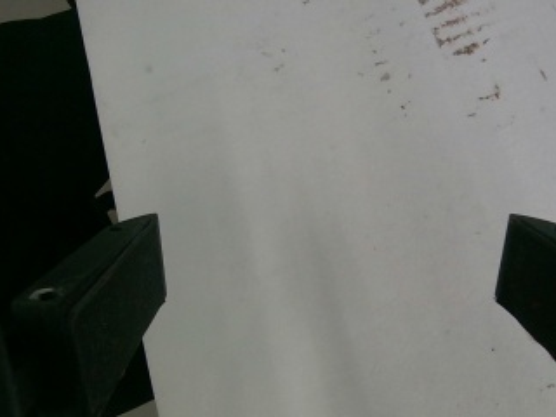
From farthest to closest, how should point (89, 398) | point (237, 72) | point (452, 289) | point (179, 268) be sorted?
point (237, 72) → point (179, 268) → point (452, 289) → point (89, 398)

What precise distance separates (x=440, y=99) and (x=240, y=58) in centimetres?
12.9

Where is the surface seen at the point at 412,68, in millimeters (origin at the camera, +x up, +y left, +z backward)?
(87, -84, -231)

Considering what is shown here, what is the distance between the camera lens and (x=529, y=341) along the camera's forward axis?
0.194 meters

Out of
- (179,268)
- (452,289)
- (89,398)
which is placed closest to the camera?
(89,398)

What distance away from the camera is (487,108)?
220 millimetres

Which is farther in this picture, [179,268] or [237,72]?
[237,72]

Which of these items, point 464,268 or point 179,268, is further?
point 179,268

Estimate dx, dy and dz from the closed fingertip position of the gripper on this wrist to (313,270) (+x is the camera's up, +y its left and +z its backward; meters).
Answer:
(-0.029, -0.007, -0.104)

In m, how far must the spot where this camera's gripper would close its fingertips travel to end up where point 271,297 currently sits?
0.114

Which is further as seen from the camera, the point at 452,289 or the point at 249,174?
the point at 249,174

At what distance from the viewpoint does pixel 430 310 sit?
0.666ft

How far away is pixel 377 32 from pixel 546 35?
10.3cm

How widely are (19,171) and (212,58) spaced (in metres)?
0.242

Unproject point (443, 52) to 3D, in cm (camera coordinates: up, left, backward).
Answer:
(9.7, -10.4, -23.1)

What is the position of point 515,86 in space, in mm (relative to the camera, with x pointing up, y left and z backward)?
(74, -144, -221)

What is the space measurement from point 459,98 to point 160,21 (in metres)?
0.203

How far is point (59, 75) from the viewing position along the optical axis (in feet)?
1.266

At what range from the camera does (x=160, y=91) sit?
250 mm

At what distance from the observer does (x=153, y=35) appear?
0.260 metres

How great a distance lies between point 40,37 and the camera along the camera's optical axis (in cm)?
39.3

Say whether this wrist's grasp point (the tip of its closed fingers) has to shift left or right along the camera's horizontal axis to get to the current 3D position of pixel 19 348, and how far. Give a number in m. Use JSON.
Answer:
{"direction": "left", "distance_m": 0.054}

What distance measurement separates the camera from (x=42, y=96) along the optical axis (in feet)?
1.247

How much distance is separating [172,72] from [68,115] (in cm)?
19.3

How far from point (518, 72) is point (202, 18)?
0.206 m

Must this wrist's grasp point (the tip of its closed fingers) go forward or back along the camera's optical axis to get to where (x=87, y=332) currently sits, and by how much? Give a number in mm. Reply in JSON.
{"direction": "back", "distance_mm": 48}

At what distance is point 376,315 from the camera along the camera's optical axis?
8.12 inches
